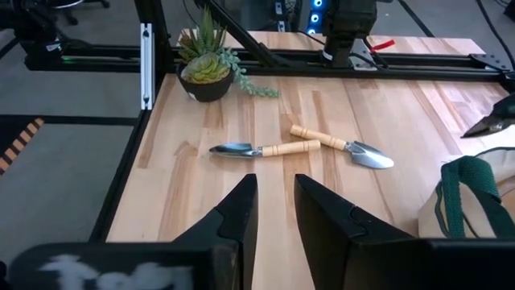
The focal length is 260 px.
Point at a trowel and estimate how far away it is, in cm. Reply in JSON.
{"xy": [367, 156], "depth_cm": 41.6}
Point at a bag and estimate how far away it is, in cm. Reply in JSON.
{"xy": [467, 210], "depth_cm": 23.6}
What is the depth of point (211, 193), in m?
0.372
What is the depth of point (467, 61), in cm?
58.7
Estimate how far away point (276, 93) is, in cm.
51.2
